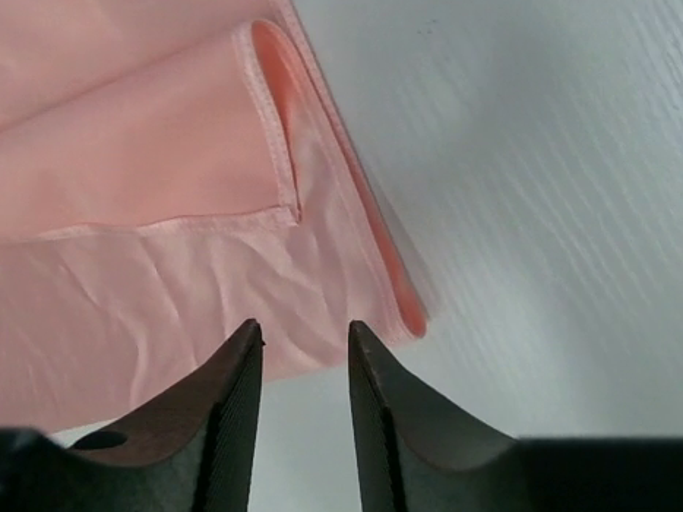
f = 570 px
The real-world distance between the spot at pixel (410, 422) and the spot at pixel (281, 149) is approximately 163mm.
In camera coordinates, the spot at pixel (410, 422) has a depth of 81mm.
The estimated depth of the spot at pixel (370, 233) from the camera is 224mm.
